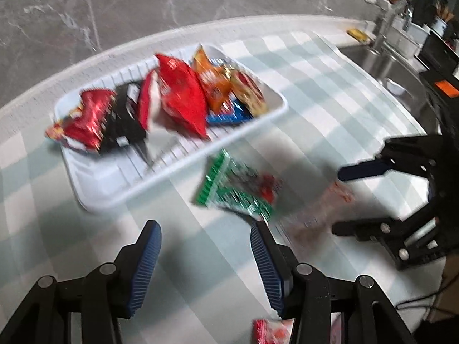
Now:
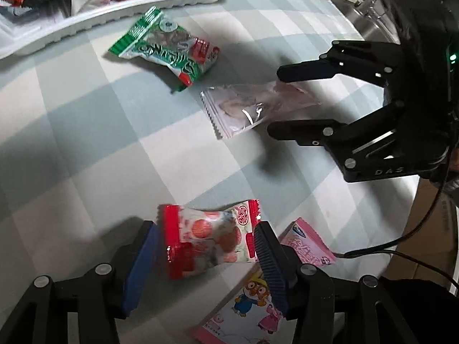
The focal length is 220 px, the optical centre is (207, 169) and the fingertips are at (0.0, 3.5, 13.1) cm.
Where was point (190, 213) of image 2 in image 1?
[273, 324]
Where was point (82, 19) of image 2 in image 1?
[165, 174]
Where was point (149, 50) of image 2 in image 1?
[231, 199]
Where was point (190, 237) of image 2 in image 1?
[273, 338]
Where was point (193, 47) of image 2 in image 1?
[262, 185]
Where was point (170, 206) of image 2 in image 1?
[260, 319]
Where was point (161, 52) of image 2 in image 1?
[240, 199]
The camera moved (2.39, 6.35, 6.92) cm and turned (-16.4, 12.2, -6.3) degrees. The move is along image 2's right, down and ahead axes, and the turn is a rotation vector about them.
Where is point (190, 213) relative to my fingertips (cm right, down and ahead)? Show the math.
In image 1: (273, 324)
Lens distortion: too large to triangulate
Depth by eye ≈ 14.8 cm
Right of the camera ≈ -1.2 cm
Down from the camera ≈ 3.1 cm
Offset = (right, down, depth) - fingertips = (-1.2, 3.1, 14.8) - (0.0, 3.5, 13.1) = (-1.2, -0.4, 1.7) cm
Between the fingers? no
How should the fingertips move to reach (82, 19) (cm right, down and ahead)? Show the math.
In image 1: (165, 174)
Lens distortion: too large to triangulate
Depth by eye ≈ 13.6 cm
Right of the camera ≈ -11.1 cm
Down from the camera ≈ -13.2 cm
Offset = (right, down, depth) - fingertips = (-11.1, -13.2, 13.6) - (0.0, 3.5, 13.1) = (-11.1, -16.7, 0.5) cm
Between the fingers? no
